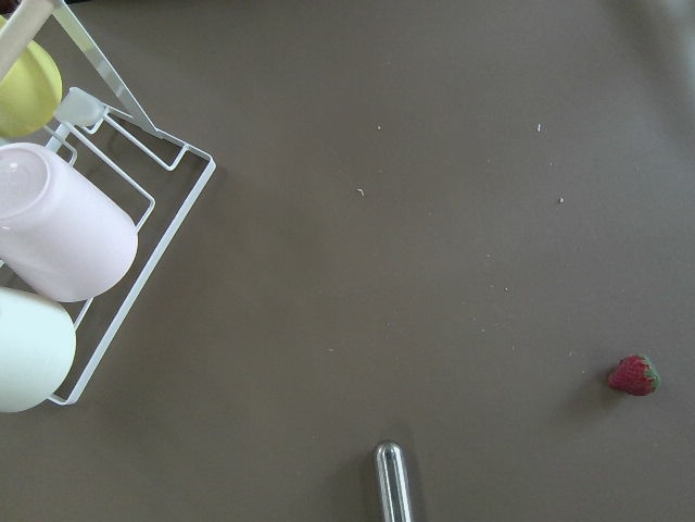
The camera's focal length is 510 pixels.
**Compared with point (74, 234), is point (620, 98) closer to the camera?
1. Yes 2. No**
2

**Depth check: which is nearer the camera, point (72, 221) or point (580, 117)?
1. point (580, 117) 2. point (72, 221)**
2

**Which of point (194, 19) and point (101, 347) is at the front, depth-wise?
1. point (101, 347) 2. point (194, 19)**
1

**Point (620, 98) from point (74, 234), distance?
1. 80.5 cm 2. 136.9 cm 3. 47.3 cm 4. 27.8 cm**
3

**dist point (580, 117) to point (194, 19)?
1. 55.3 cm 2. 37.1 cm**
2

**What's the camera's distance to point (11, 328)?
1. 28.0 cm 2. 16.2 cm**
1

